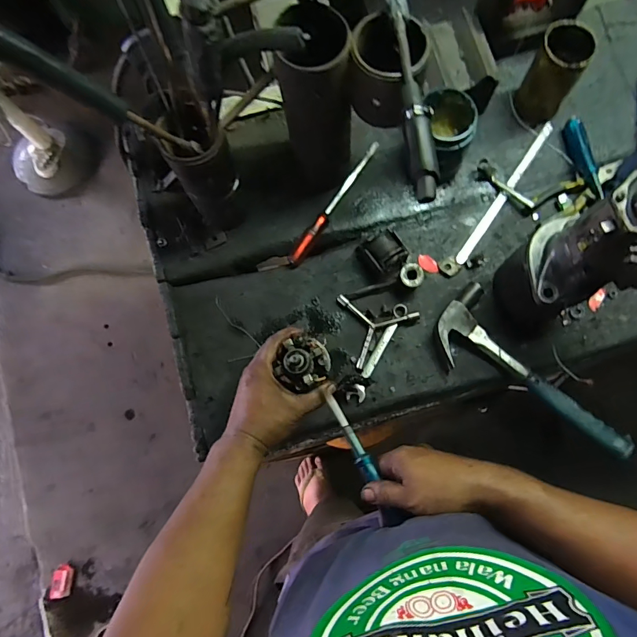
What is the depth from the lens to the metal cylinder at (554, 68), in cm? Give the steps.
Edge pixels: (579, 22), (525, 125)
True size parallel to the image plane ≈ 18.2 cm
Size in pixels = √((579 − 525)² + (125 − 22)²) = 116 px
Focal length ≈ 420 px
Distance from the camera = focal length × true size / size in pixels = 420 × 18.2 / 116 = 65.9 cm
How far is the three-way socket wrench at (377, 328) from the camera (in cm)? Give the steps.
Edge pixels: (336, 298), (419, 317)
True size parallel to the image plane ≈ 13.2 cm
Size in pixels = √((419 − 336)² + (317 − 298)²) = 85 px
Distance from the camera = focal length × true size / size in pixels = 420 × 13.2 / 85 = 65.2 cm
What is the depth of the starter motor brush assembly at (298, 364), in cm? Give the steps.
Edge pixels: (302, 334), (302, 394)
True size parallel to the image plane ≈ 7.3 cm
Size in pixels = 394 − 334 = 60 px
Distance from the camera = focal length × true size / size in pixels = 420 × 7.3 / 60 = 51.1 cm
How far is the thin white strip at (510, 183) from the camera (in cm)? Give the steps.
Edge pixels: (551, 125), (456, 264)
True size parallel to the image plane ≈ 27.3 cm
Size in pixels = √((551 − 456)² + (264 − 125)²) = 168 px
Distance from the camera = focal length × true size / size in pixels = 420 × 27.3 / 168 = 68.2 cm
